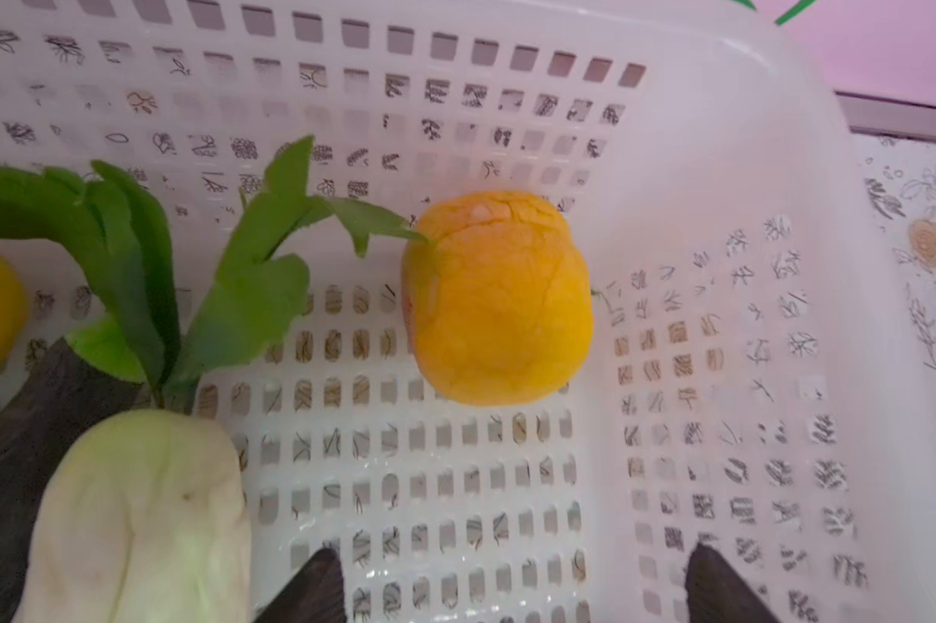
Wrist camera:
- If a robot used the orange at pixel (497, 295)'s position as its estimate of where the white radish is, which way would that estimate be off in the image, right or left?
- right
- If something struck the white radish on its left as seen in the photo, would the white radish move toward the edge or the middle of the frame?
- the middle
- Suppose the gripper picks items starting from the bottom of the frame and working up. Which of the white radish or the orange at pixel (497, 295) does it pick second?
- the orange
